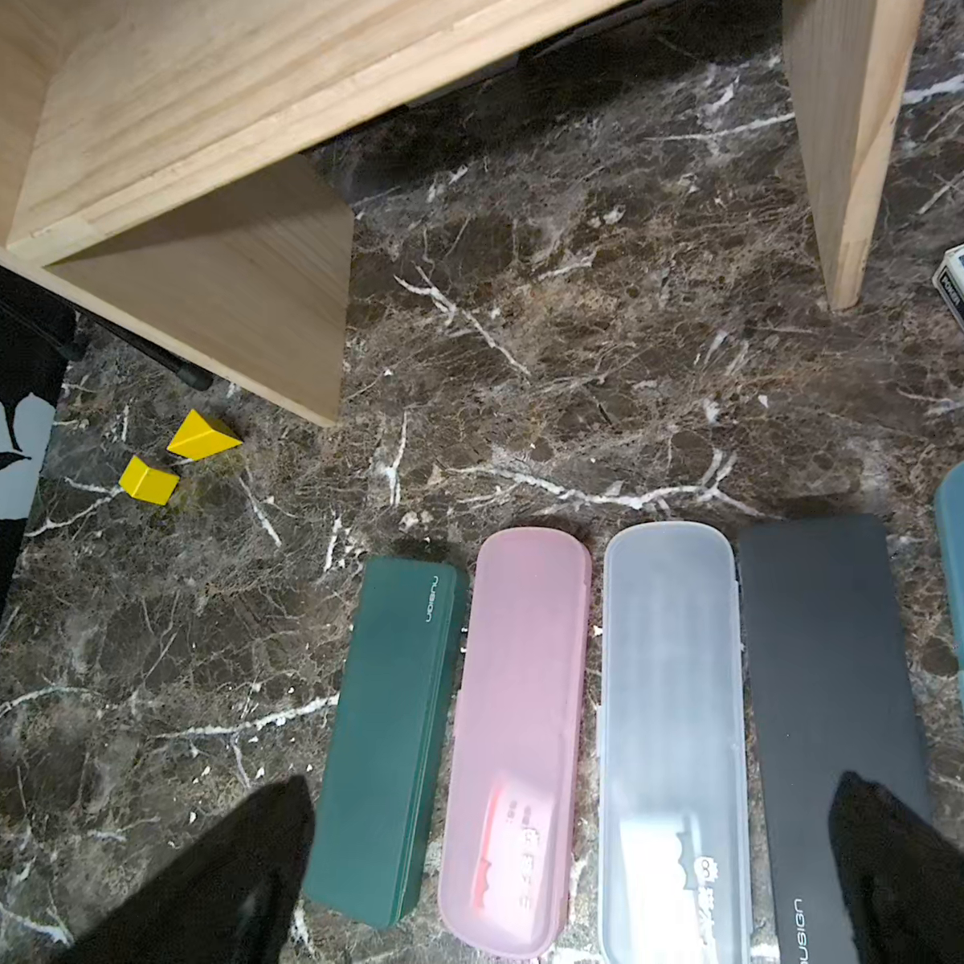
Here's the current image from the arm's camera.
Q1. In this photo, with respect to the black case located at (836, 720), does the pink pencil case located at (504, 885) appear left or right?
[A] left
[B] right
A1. [A]

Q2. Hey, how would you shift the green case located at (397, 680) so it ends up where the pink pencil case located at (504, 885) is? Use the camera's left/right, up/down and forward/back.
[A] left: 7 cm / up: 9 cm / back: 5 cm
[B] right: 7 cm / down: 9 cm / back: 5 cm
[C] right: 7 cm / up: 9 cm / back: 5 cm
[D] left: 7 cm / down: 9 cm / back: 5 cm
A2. [B]

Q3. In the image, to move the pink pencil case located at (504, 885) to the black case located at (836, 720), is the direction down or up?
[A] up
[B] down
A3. [A]

